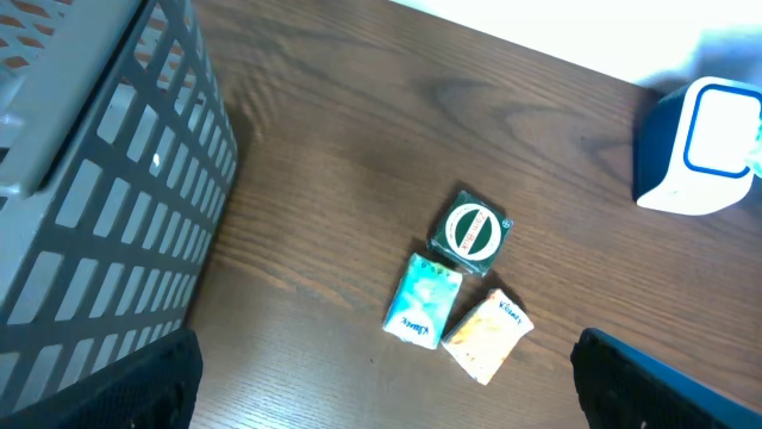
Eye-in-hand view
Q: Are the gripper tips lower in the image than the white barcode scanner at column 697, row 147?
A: yes
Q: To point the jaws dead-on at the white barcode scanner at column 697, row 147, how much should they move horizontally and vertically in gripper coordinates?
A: 30.4 cm right, then 3.2 cm down
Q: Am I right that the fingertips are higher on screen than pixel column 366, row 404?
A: yes
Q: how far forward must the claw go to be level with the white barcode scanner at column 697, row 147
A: 29.3 cm
